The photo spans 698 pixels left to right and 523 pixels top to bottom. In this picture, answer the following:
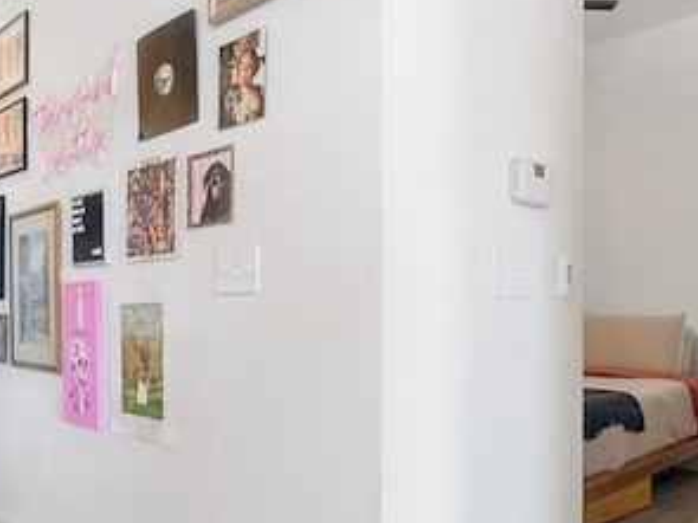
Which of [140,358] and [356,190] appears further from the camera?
[140,358]

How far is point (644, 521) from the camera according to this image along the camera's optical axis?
3.33 m

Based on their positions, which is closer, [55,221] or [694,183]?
[55,221]

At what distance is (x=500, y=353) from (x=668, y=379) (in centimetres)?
280

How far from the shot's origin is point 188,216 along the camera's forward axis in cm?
183

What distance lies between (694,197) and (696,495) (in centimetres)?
183

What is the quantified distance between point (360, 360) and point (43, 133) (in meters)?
1.77

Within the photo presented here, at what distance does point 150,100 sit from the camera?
6.47 feet

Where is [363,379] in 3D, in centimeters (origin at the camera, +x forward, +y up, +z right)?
(139, -24, 2)

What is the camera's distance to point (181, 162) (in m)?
1.86

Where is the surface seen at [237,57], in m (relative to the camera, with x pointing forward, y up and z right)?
(1.70, 0.49, -0.28)

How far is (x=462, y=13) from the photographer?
1.66 metres

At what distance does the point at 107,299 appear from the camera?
2124mm

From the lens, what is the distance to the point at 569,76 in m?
2.04

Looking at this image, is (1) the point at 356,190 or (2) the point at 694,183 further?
(2) the point at 694,183

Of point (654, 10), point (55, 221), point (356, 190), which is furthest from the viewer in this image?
point (654, 10)

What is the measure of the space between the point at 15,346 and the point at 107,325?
0.77m

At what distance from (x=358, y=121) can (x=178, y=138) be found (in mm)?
662

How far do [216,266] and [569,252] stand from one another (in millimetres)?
969

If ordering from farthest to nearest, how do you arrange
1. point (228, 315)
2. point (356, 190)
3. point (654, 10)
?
1. point (654, 10)
2. point (228, 315)
3. point (356, 190)

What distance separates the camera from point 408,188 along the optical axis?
1458 millimetres

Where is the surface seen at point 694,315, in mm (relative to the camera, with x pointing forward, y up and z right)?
(4595, -358, 2107)

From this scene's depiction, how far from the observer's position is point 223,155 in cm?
172
